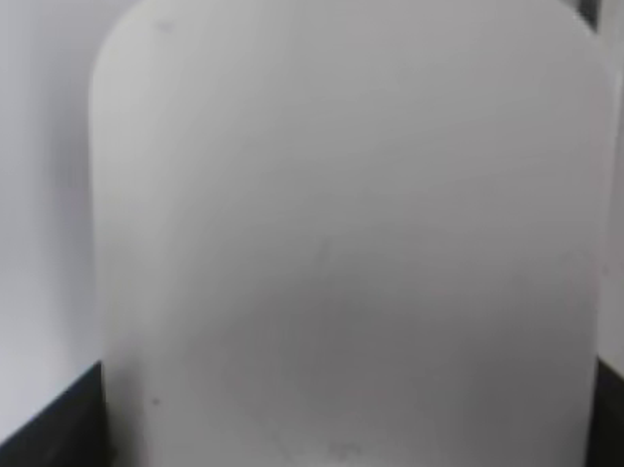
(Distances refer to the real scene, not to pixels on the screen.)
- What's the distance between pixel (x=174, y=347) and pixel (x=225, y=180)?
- 2.2 centimetres
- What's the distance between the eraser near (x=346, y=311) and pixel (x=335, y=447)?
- 1.8 centimetres
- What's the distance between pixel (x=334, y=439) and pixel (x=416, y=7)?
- 5.3 centimetres
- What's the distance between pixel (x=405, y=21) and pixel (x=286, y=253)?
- 3.0 centimetres
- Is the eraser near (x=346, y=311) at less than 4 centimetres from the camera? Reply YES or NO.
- NO
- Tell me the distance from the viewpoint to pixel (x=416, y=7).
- 8.6 centimetres
